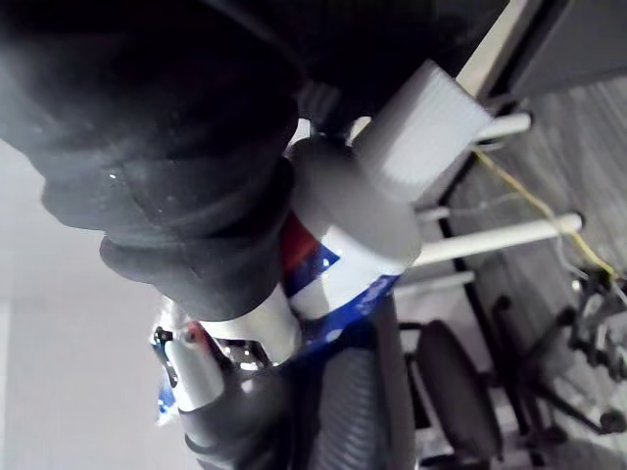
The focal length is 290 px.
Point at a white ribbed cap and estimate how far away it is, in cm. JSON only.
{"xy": [432, 119], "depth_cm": 7.7}
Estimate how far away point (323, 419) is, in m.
0.148
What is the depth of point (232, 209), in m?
0.062
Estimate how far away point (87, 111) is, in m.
0.049
